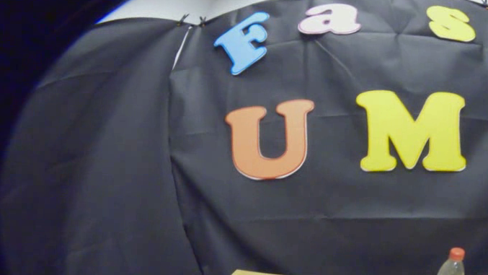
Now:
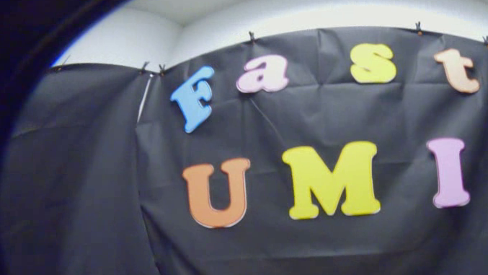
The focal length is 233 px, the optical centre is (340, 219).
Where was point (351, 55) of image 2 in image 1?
[427, 13]
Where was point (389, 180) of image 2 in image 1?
[475, 137]
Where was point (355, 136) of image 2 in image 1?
[440, 87]
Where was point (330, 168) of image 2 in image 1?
[413, 116]
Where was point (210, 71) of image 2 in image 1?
[265, 16]
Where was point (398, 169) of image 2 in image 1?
[483, 128]
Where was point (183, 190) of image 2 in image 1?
[225, 137]
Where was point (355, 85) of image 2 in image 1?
[434, 39]
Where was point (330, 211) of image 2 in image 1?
[409, 165]
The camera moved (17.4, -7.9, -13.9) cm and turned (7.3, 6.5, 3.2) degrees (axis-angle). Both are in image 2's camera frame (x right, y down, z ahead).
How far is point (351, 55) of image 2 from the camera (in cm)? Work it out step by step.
Same point in image 1: (427, 13)
Lens distortion: too large to triangulate
Estimated depth: about 73.7 cm
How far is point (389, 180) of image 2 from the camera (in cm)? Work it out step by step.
Same point in image 1: (475, 137)
Lens distortion: too large to triangulate
Estimated depth: about 85.1 cm
